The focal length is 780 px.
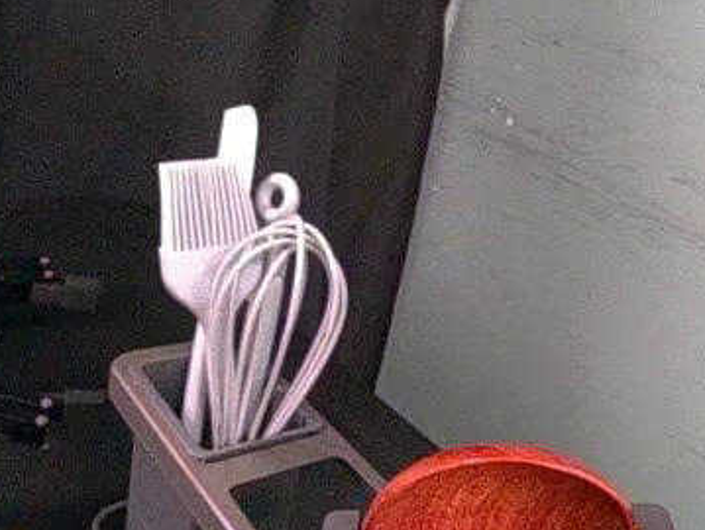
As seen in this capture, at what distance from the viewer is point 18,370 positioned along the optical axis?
0.600 metres

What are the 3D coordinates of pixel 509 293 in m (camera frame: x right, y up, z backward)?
(0.185, -0.033, -0.898)

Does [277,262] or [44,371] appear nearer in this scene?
[277,262]

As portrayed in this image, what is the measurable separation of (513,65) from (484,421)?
0.431 metres

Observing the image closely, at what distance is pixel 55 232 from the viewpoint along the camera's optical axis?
804 millimetres

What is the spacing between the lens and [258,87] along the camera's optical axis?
908mm

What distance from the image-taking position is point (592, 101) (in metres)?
0.782

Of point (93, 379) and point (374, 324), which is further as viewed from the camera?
point (374, 324)

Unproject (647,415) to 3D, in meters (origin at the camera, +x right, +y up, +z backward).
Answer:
(0.305, -0.156, -0.773)

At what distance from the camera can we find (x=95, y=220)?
0.838 metres

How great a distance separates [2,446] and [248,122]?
301mm

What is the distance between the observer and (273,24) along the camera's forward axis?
0.876m

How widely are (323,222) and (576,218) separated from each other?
33.6 centimetres

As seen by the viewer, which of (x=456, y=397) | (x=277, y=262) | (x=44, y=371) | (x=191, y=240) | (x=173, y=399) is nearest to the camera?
(x=277, y=262)

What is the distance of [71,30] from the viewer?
0.798 m

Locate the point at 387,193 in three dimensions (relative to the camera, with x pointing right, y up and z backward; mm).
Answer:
(46, 89, -965)

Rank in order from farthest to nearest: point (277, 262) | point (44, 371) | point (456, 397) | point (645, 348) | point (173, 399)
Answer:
point (456, 397)
point (645, 348)
point (44, 371)
point (173, 399)
point (277, 262)

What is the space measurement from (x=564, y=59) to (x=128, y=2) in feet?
1.489

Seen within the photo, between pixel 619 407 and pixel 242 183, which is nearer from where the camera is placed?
pixel 242 183

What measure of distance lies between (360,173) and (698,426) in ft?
1.605

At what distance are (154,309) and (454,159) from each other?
0.415 m

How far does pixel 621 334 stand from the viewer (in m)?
0.786

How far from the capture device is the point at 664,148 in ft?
2.377
